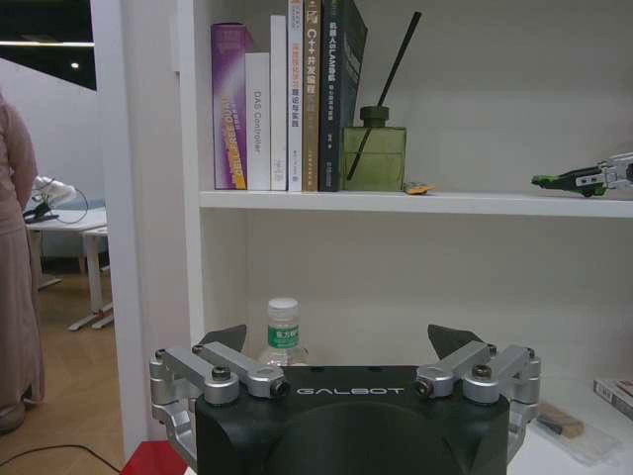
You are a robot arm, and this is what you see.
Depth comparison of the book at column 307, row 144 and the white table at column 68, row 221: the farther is the white table.
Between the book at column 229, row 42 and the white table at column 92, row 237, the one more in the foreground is the book.
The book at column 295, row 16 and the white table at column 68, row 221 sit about 308.0 cm from each other.
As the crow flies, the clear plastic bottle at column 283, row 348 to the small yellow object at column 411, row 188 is 26.4 cm.
